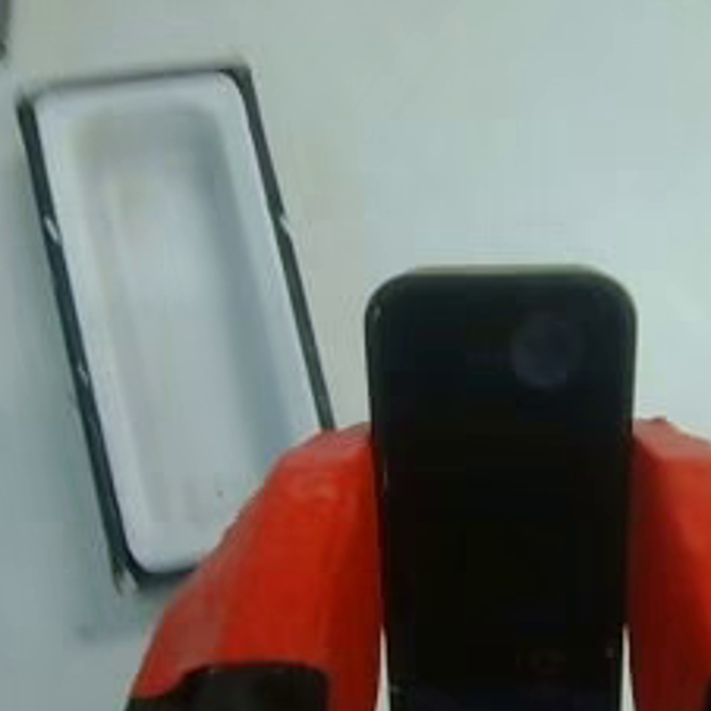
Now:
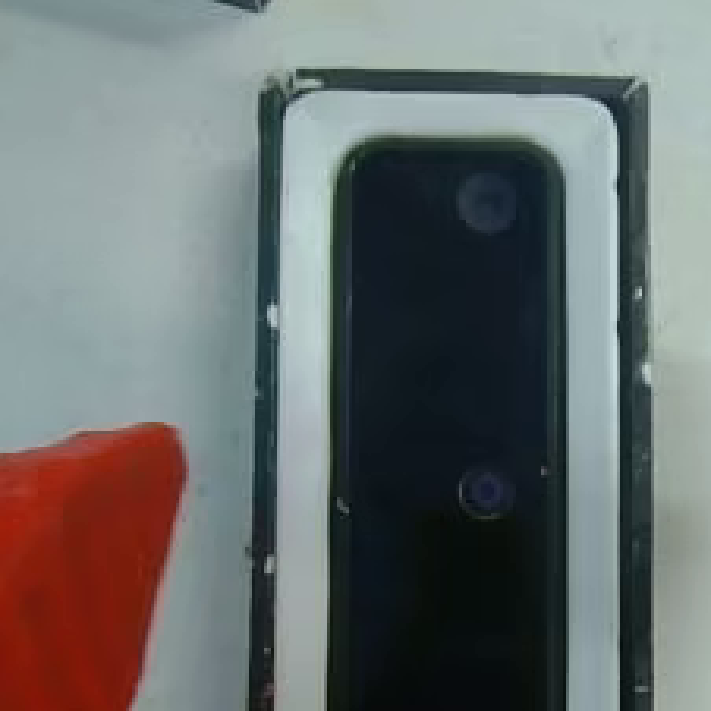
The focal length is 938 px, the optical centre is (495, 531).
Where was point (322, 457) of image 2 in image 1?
[101, 313]
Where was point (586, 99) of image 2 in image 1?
[216, 74]
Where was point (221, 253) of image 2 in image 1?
[10, 216]
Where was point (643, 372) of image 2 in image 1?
[288, 230]
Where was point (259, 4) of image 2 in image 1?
[1, 54]
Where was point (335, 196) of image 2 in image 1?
[79, 164]
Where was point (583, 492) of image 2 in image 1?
[267, 305]
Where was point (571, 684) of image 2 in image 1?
[284, 417]
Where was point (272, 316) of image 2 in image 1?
[51, 234]
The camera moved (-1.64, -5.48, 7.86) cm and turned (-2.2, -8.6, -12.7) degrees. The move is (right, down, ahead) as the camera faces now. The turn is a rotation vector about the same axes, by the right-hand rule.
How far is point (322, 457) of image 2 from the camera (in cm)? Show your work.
In image 1: (101, 313)
Lens distortion: small
With the camera's turn undone = (101, 313) rotated by (2.2, 8.6, 12.7) degrees = (312, 222)
Parallax in y = 222 - 457 = -235 px
Pixels from centre = 222 - 531 = -309 px
Depth = (focal length * move down - pixels from centre * move ahead) / parallax = (938 * (-5.48) - (-309) * 7.86) / (-235) = (-5140.24 - (-2428.74)) / (-235) = -2711.5 / (-235) = 11.5 cm
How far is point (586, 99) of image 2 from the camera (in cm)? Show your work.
In image 1: (216, 74)
Lens distortion: small
With the camera's turn undone = (216, 74) rotated by (2.2, 8.6, 12.7) degrees = (468, 6)
Parallax in x = 468 - 586 = -118 px
Pixels from centre = 468 - 495 = -27 px
Depth = (focal length * move right - pixels from centre * move ahead) / parallax = (938 * (-1.64) - (-27) * 7.86) / (-118) = (-1538.32 - (-212.22)) / (-118) = -1326.1 / (-118) = 11.2 cm
